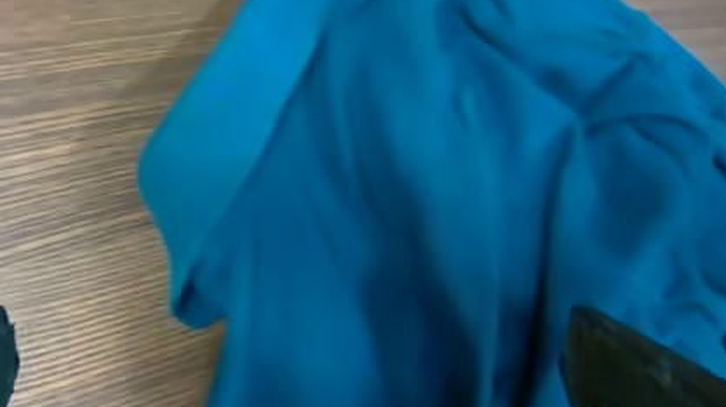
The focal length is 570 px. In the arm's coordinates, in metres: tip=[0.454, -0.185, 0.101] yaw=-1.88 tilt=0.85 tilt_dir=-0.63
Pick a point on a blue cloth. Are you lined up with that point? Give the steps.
Blue cloth: at (352, 244)
Going straight down, the gripper lands at: (180, 331)
Offset right in the picture ≈ 0.064 m
Offset up in the picture ≈ 0.033 m
Picture right, in the arm's axes = (cos(yaw), sin(yaw)) = (cos(-1.88), sin(-1.88)) = (-0.304, -0.953)
Picture up, in the arm's axes = (-sin(yaw), cos(yaw)) = (0.953, -0.304)
Move = offset right × picture right + offset up × picture up = 0.064 × (-0.304, -0.953) + 0.033 × (0.953, -0.304) = (0.012, -0.071) m
Target = tip + move = (0.454, -0.185) + (0.012, -0.071) = (0.466, -0.256) m
Distance to move = √(0.012² + (-0.071)²) = 0.072 m
Lined up (within 0.02 m)? 0.072 ≥ 0.02, so no
